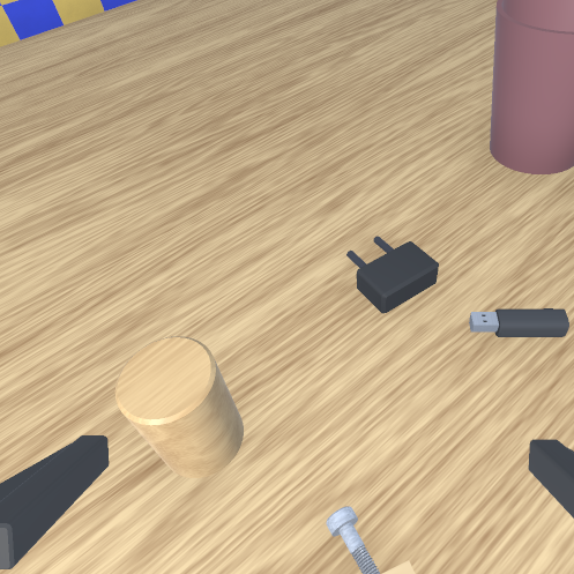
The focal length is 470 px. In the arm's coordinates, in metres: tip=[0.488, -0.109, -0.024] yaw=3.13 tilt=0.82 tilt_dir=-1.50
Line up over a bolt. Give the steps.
Bolt: at (352, 539)
Going straight down, the gripper lands at: (333, 529)
Offset right in the image: about 0.006 m
Offset up in the image: about -0.004 m
Image right, in the arm's axes = (cos(yaw), sin(yaw)) = (cos(3.13), sin(3.13)) = (-1.000, 0.012)
Image up, in the arm's axes = (-sin(yaw), cos(yaw)) = (-0.012, -1.000)
Move = offset right * image right + offset up * image up = 0.006 * (-1.000, 0.012) + (-0.004) * (-0.012, -1.000) = (-0.006, 0.004) m
Target = tip + move = (0.488, -0.109) + (-0.006, 0.004) = (0.482, -0.105) m
Distance to move = sqrt((-0.006)^2 + 0.004^2) = 0.007 m
Already lined up (within 0.02 m)? 0.007 < 0.02, so yes
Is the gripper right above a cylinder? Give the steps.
Cylinder: at (181, 405)
Going straight down, the gripper lands at: (333, 529)
Offset right in the image: about -0.049 m
Offset up in the image: about 0.028 m
Image right, in the arm's axes = (cos(yaw), sin(yaw)) = (cos(3.13), sin(3.13)) = (-1.000, 0.012)
Image up, in the arm's axes = (-sin(yaw), cos(yaw)) = (-0.012, -1.000)
Move = offset right * image right + offset up * image up = -0.049 * (-1.000, 0.012) + 0.028 * (-0.012, -1.000) = (0.049, -0.029) m
Target = tip + move = (0.488, -0.109) + (0.049, -0.029) = (0.537, -0.138) m
Distance to move = sqrt(0.049^2 + (-0.029)^2) = 0.057 m
Lined up (within 0.02 m)? 0.057 >= 0.02, so no
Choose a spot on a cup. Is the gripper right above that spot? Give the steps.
Cup: at (561, 67)
Going straight down, the gripper lands at: (333, 529)
Offset right in the image: about 0.129 m
Offset up in the image: about 0.209 m
Image right, in the arm's axes = (cos(yaw), sin(yaw)) = (cos(3.13), sin(3.13)) = (-1.000, 0.012)
Image up, in the arm's axes = (-sin(yaw), cos(yaw)) = (-0.012, -1.000)
Move = offset right * image right + offset up * image up = 0.129 * (-1.000, 0.012) + 0.209 * (-0.012, -1.000) = (-0.132, -0.207) m
Target = tip + move = (0.488, -0.109) + (-0.132, -0.207) = (0.356, -0.316) m
Distance to move = sqrt((-0.132)^2 + (-0.207)^2) = 0.246 m
Lined up (within 0.02 m)? 0.246 >= 0.02, so no
